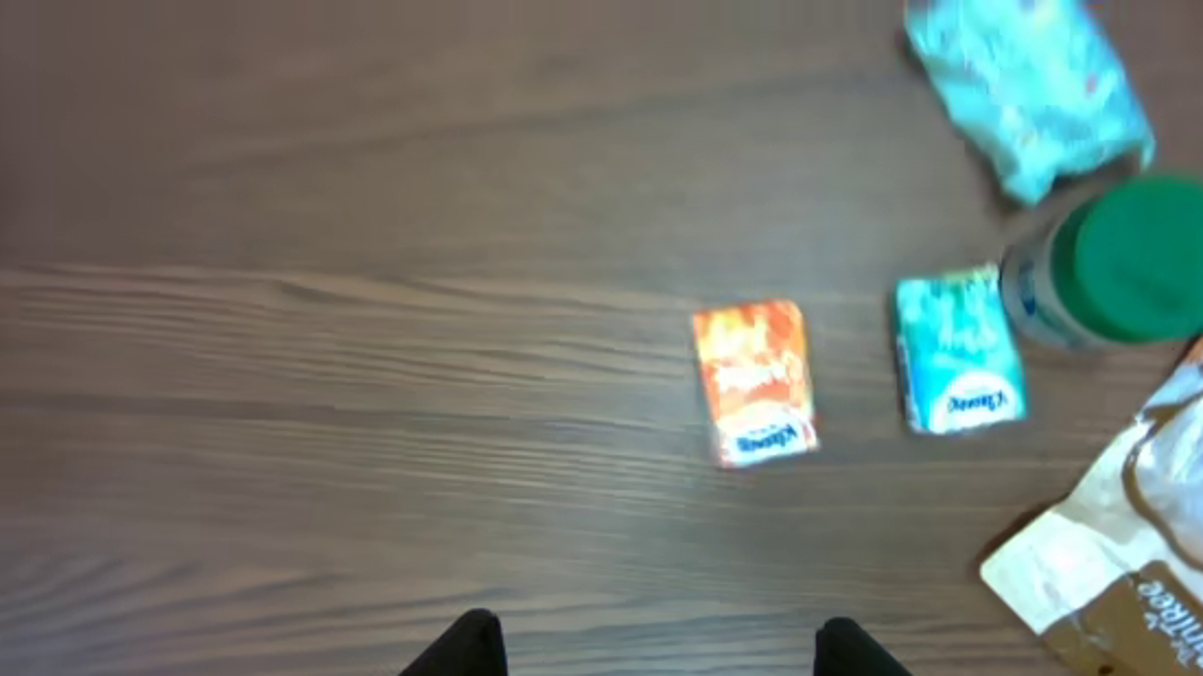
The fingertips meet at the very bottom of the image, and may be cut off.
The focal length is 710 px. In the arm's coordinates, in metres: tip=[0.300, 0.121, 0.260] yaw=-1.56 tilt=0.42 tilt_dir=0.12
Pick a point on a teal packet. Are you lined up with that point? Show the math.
Teal packet: at (961, 357)
Spot straight below the gripper: (706, 452)
Offset right in the picture: about 0.120 m
Offset up in the picture: about 0.049 m
Picture right, in the arm's axes = (cos(yaw), sin(yaw)) = (cos(-1.56), sin(-1.56)) = (0.011, -1.000)
Picture up, in the arm's axes = (-sin(yaw), cos(yaw)) = (1.000, 0.011)
Move = offset right * picture right + offset up * picture up = 0.120 * (0.011, -1.000) + 0.049 * (1.000, 0.011) = (0.050, -0.119) m
New position = tip + move = (0.300, 0.121) + (0.050, -0.119) = (0.350, 0.002) m
Length of the move = sqrt(0.050^2 + (-0.119)^2) = 0.129 m
Lined up (within 0.02 m)? 0.129 >= 0.02, so no
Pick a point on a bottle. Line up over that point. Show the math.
Bottle: at (1134, 261)
Spot straight below the gripper: (706, 452)
Offset right in the picture: about 0.167 m
Offset up in the picture: about 0.084 m
Picture right, in the arm's axes = (cos(yaw), sin(yaw)) = (cos(-1.56), sin(-1.56)) = (0.011, -1.000)
Picture up, in the arm's axes = (-sin(yaw), cos(yaw)) = (1.000, 0.011)
Move = offset right * picture right + offset up * picture up = 0.167 * (0.011, -1.000) + 0.084 * (1.000, 0.011) = (0.086, -0.166) m
New position = tip + move = (0.300, 0.121) + (0.086, -0.166) = (0.386, -0.045) m
Length of the move = sqrt(0.086^2 + (-0.166)^2) = 0.187 m
Lined up already (within 0.02 m)? 0.187 >= 0.02, so no
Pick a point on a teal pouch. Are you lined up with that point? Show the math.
Teal pouch: at (1024, 88)
Spot straight below the gripper: (706, 452)
Offset right in the picture: about 0.150 m
Offset up in the picture: about 0.175 m
Picture right, in the arm's axes = (cos(yaw), sin(yaw)) = (cos(-1.56), sin(-1.56)) = (0.011, -1.000)
Picture up, in the arm's axes = (-sin(yaw), cos(yaw)) = (1.000, 0.011)
Move = offset right * picture right + offset up * picture up = 0.150 * (0.011, -1.000) + 0.175 * (1.000, 0.011) = (0.177, -0.148) m
New position = tip + move = (0.300, 0.121) + (0.177, -0.148) = (0.477, -0.027) m
Length of the move = sqrt(0.177^2 + (-0.148)^2) = 0.231 m
Lined up (within 0.02 m)? 0.231 >= 0.02, so no
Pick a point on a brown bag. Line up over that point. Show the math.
Brown bag: at (1134, 624)
Spot straight below the gripper: (706, 452)
Offset right in the picture: about 0.199 m
Offset up in the picture: about -0.075 m
Picture right, in the arm's axes = (cos(yaw), sin(yaw)) = (cos(-1.56), sin(-1.56)) = (0.011, -1.000)
Picture up, in the arm's axes = (-sin(yaw), cos(yaw)) = (1.000, 0.011)
Move = offset right * picture right + offset up * picture up = 0.199 * (0.011, -1.000) + (-0.075) * (1.000, 0.011) = (-0.073, -0.200) m
New position = tip + move = (0.300, 0.121) + (-0.073, -0.200) = (0.227, -0.079) m
Length of the move = sqrt((-0.073)^2 + (-0.200)^2) = 0.213 m
Lined up already (within 0.02 m)? 0.213 >= 0.02, so no
